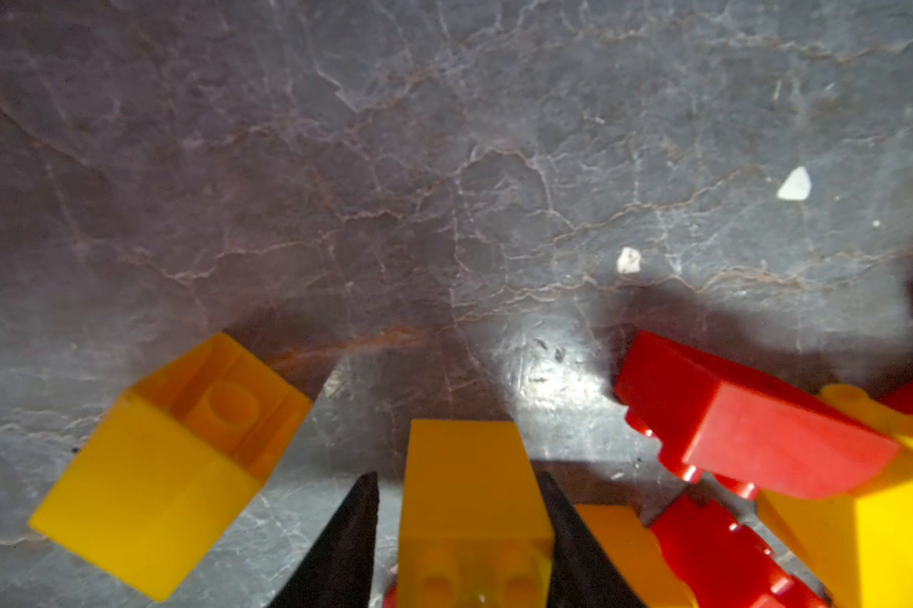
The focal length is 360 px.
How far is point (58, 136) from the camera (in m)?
0.085
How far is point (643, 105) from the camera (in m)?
0.090
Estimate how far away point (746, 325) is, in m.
0.105
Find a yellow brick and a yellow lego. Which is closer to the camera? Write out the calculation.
Yellow brick: at (631, 547), depth ≈ 10.3 cm
Yellow lego: at (180, 454), depth ≈ 7.1 cm
Comparison: 7.1 < 10.3
Closer: yellow lego
